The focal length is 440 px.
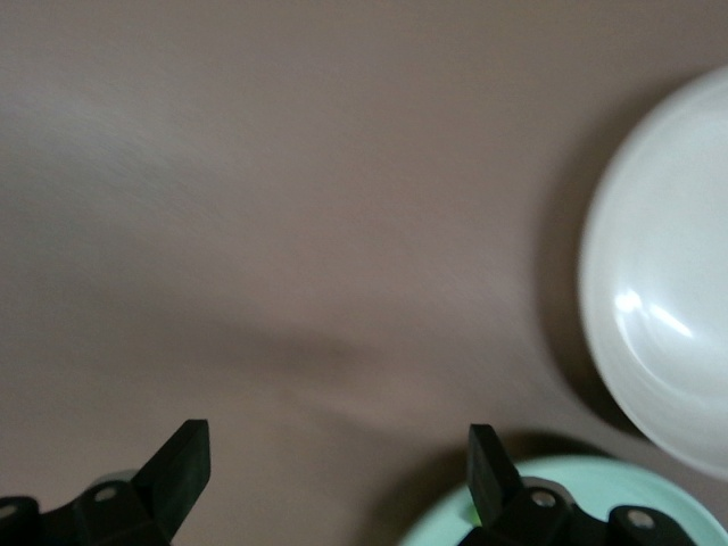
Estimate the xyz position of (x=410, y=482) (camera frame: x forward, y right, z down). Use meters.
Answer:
(0.228, 0.022, 0.107)

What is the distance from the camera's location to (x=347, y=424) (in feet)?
0.737

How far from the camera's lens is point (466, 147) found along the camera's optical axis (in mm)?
222

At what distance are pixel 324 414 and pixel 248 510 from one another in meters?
0.063

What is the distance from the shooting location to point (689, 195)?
0.763ft

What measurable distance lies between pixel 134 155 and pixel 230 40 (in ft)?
0.235

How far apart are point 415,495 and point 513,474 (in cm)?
12.9

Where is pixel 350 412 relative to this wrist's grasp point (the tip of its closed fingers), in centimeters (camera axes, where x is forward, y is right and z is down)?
(6.0, 0.2, 0.6)

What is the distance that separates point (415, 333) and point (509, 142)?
108mm

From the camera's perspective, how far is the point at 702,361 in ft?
0.779

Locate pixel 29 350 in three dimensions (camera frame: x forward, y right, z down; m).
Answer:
(0.210, -0.163, 0.035)

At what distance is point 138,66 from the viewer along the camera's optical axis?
207 mm

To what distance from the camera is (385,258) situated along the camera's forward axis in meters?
0.221

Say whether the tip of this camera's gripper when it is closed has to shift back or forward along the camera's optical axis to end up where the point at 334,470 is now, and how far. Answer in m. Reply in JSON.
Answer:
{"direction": "forward", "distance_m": 0.061}

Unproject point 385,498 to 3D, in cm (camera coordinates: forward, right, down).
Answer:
(22.8, 0.9, 11.5)

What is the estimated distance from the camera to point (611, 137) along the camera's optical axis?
0.744ft

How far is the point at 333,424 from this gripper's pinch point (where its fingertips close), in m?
0.061

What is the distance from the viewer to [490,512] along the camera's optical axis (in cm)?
12.0

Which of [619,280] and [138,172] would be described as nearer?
[138,172]

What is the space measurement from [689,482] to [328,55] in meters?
0.299

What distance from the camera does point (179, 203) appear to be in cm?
21.2

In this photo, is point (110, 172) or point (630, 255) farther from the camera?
point (630, 255)

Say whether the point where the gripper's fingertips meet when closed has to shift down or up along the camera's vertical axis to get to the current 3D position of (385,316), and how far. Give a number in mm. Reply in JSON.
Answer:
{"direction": "up", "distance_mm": 43}

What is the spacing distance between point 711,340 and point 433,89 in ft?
0.661
